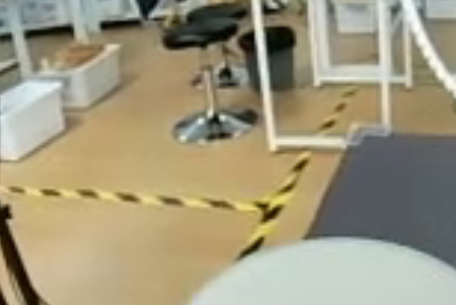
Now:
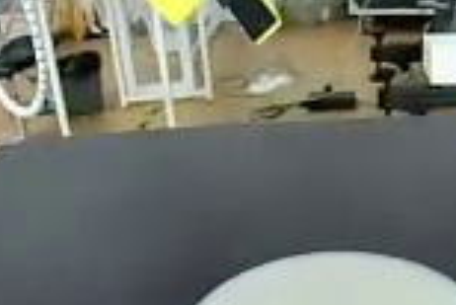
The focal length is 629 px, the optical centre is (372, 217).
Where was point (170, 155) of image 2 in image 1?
out of view
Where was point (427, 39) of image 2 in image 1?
out of view
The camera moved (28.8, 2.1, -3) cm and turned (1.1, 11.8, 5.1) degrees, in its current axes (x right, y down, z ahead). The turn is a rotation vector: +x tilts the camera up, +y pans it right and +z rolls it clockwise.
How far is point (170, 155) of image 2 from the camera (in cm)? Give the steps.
In image 1: out of view, so can't triangulate
Depth by eye ≈ 58.1 cm
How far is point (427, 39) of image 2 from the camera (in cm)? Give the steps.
In image 1: out of view, so can't triangulate
Depth by eye ≈ 244.6 cm
